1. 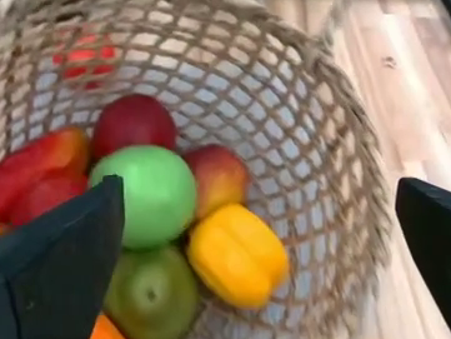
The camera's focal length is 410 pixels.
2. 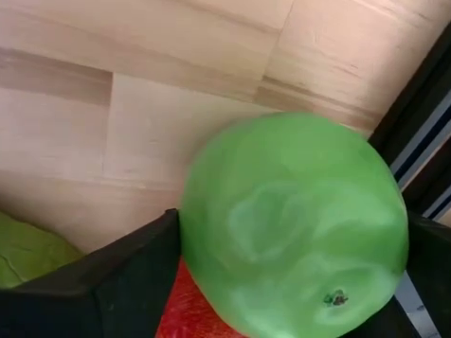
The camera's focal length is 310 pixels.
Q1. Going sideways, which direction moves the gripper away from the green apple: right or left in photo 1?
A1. Right

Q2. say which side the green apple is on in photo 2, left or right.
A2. Right

